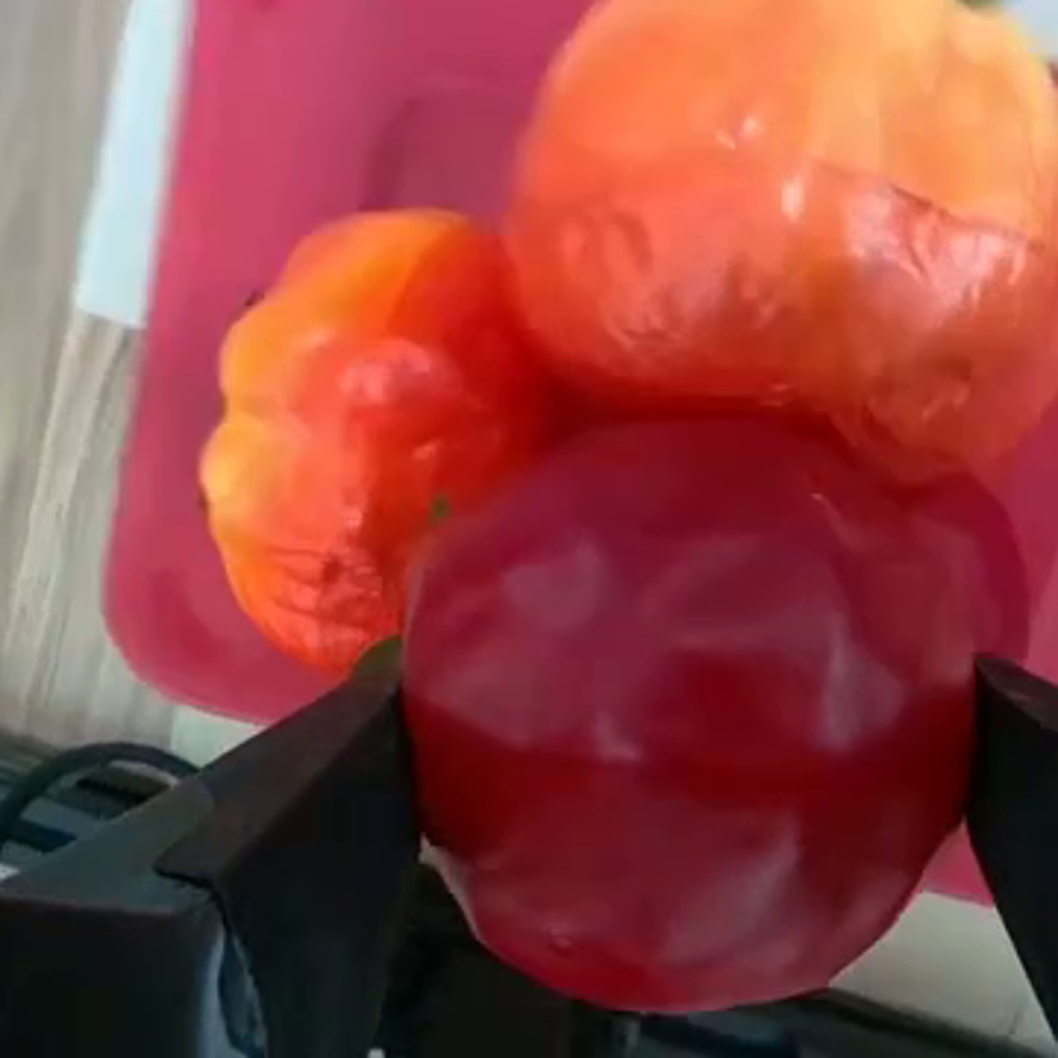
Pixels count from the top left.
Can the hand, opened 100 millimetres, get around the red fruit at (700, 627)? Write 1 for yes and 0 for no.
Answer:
1
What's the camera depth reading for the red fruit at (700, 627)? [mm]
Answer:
I'd estimate 86 millimetres.
